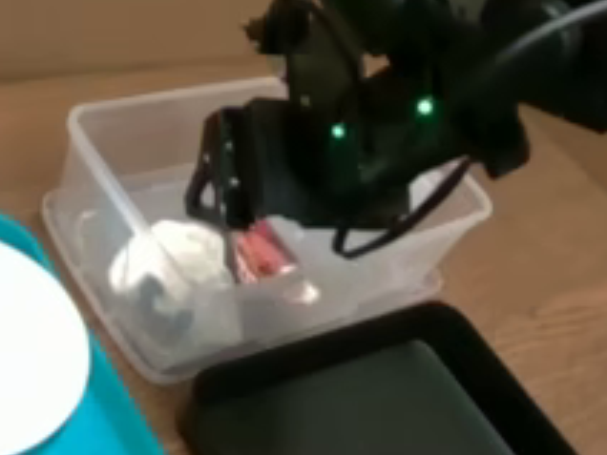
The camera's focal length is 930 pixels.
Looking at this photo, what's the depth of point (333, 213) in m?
about 0.513m
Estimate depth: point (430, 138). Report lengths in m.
about 0.445m
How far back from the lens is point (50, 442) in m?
about 0.569m
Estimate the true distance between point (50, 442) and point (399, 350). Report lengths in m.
about 0.310m
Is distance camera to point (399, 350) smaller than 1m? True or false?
true
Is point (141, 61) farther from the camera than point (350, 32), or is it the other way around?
point (141, 61)
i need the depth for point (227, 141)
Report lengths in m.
about 0.510m
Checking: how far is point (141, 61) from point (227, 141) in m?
about 0.414m
